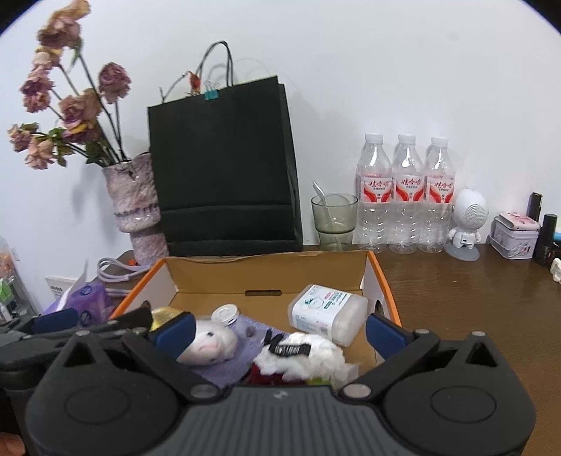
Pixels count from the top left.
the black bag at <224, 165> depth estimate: 394 mm
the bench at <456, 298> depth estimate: 337 mm
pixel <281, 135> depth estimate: 346 mm
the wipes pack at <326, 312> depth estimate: 290 mm
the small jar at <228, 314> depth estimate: 347 mm
